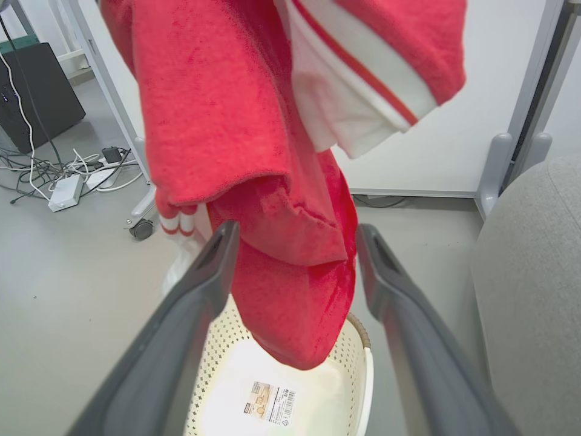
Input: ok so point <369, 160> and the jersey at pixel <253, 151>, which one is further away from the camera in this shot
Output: Point <369, 160> lies farther out.
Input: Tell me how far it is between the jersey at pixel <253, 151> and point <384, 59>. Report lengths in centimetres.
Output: Close to 5.1 cm.
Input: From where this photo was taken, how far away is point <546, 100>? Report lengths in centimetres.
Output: Looks like 56.6 cm.
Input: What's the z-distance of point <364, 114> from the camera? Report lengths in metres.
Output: The camera is 0.107 m from point <364, 114>.
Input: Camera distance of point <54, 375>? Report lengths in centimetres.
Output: I'd say 60.5 cm.
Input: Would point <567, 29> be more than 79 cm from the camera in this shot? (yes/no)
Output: no
